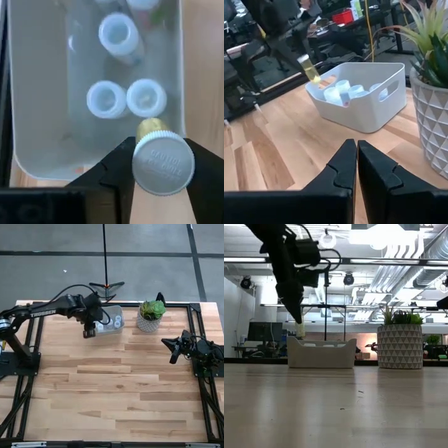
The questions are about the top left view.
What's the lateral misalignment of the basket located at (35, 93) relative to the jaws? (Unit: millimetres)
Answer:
110 to the left
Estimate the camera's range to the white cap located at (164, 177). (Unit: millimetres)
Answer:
79
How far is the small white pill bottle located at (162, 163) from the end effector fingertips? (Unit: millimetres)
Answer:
31
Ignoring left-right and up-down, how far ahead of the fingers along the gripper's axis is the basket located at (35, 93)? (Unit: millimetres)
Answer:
84
